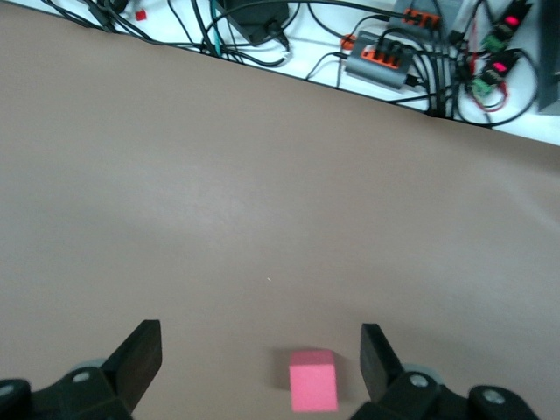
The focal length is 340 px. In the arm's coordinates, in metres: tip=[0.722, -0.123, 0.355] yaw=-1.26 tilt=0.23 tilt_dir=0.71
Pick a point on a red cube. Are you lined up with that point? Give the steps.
Red cube: at (313, 380)
Going straight down, the gripper lands at: (298, 282)
Error right in the image ≈ 0.020 m
Error up in the image ≈ -0.123 m
Image right, in the arm's axes = (cos(yaw), sin(yaw)) = (cos(-1.26), sin(-1.26)) = (0.306, -0.952)
Image up, in the arm's axes = (-sin(yaw), cos(yaw)) = (0.952, 0.306)
Move = error right × image right + error up × image up = 0.020 × (0.306, -0.952) + (-0.123) × (0.952, 0.306) = (-0.111, -0.057) m
Goal = tip + move = (0.722, -0.123) + (-0.111, -0.057) = (0.611, -0.180) m
Length of the move = √((-0.111)² + (-0.057)²) = 0.125 m
Lined up (within 0.02 m)? 0.125 ≥ 0.02, so no
